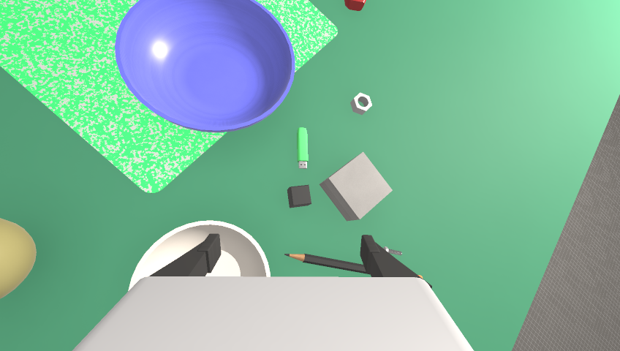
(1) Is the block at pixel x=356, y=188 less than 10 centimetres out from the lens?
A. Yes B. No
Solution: B
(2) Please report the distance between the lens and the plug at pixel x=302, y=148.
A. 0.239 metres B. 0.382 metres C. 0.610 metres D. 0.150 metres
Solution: A
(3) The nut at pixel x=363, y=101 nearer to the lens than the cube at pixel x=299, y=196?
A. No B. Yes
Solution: A
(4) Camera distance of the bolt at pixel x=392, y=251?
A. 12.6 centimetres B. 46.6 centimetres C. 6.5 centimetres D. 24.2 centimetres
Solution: D
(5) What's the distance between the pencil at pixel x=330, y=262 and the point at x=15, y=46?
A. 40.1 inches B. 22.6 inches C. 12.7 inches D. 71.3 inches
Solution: C
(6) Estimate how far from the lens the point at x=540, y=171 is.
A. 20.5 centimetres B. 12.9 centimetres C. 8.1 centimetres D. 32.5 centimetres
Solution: D
